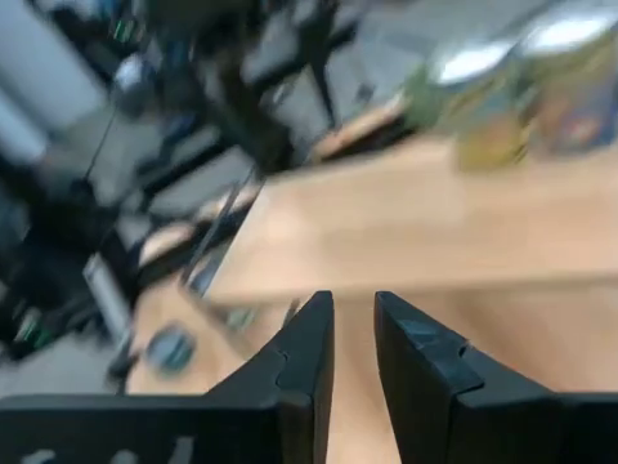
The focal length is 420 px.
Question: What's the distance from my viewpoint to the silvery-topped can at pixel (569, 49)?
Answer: Looks like 29.0 centimetres.

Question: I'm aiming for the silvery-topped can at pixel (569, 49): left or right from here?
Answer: Confirmed: right.

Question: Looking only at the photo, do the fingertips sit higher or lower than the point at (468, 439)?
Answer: The fingertips are higher in the photo.

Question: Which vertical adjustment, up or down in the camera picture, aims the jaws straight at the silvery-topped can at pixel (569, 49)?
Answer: It's up.

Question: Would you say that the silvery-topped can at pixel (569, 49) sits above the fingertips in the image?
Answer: Yes.

